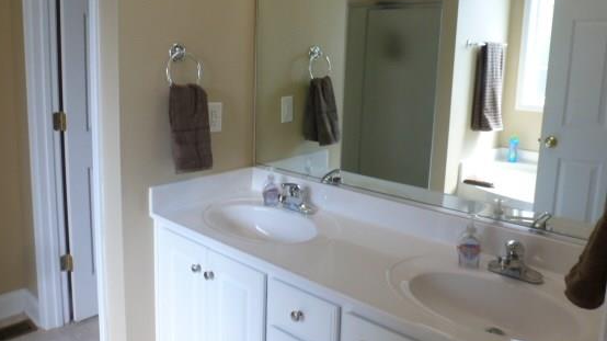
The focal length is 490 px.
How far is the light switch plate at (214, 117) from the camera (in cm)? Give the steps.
Edges: (215, 101), (215, 132)
Actual size ~ 13.3 cm
Size in pixels = 132 - 101 = 31 px
Depth = focal length * actual size / size in pixels = 490 * 13.3 / 31 = 210.2 cm
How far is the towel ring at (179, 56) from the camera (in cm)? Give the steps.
Edges: (173, 43), (173, 83)
Actual size ~ 15.5 cm
Size in pixels = 83 - 43 = 40 px
Depth = focal length * actual size / size in pixels = 490 * 15.5 / 40 = 189.9 cm
